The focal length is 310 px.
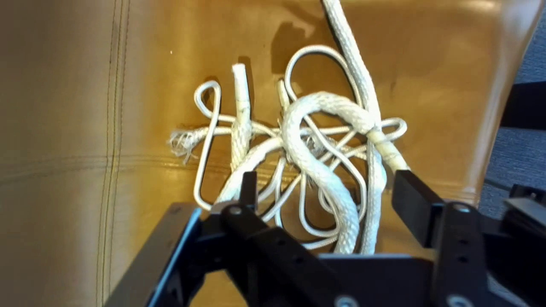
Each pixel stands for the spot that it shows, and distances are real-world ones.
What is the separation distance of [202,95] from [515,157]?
1.193 m

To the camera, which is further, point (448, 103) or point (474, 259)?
point (448, 103)

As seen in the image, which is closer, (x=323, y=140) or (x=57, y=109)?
(x=57, y=109)

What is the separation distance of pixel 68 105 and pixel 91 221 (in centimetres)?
12.1

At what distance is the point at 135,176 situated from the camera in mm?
340

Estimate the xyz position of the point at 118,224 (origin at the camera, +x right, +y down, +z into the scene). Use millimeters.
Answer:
(-167, 77, 339)

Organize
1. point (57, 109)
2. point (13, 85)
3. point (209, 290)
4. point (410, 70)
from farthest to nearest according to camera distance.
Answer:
point (410, 70)
point (57, 109)
point (13, 85)
point (209, 290)

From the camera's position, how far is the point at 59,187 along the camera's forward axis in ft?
0.940

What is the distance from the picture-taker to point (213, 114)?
32.9 centimetres

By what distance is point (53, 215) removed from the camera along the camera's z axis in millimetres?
285

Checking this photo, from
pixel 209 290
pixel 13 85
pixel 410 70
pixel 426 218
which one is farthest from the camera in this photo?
pixel 410 70

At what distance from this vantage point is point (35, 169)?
26.1cm

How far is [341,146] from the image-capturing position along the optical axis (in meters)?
0.335

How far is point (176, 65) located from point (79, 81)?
0.295ft

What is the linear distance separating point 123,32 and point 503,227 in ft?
1.056

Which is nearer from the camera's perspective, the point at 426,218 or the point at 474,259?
the point at 474,259

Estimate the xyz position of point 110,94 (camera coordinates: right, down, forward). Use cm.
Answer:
(-15.9, -5.8, 30.7)

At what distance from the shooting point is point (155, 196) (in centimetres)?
34.7

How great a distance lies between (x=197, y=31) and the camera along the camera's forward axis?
0.317 meters

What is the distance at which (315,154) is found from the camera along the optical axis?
33.6 cm

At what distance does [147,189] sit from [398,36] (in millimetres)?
306

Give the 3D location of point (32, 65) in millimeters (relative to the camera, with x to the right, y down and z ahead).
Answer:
(-183, -67, 238)

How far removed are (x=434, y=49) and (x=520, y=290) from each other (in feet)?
0.875
